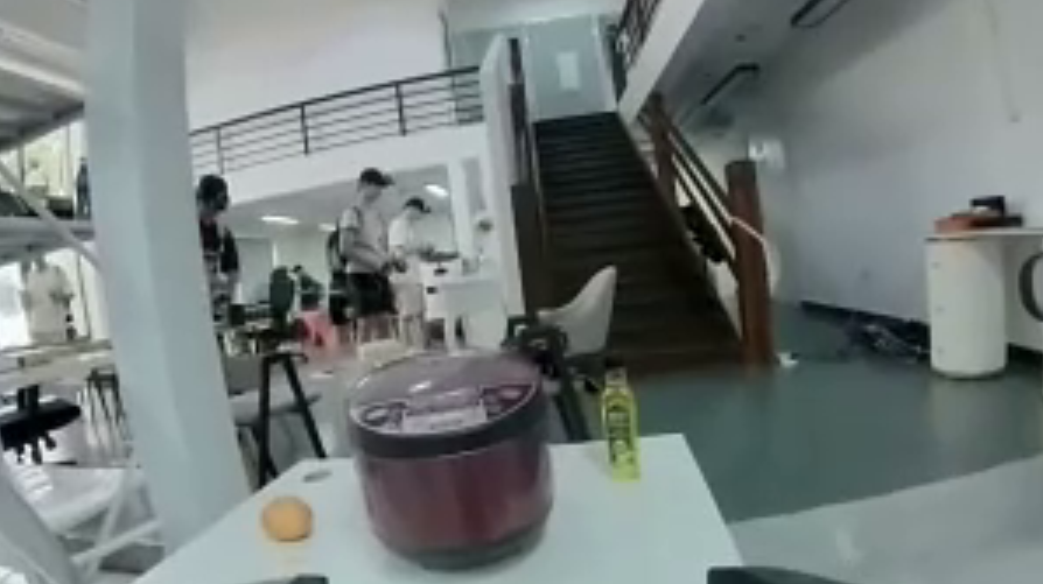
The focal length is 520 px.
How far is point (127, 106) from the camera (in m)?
1.258
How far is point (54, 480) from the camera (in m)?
1.463
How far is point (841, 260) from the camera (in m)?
4.009
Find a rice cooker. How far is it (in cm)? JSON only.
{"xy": [449, 456], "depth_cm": 52.6}
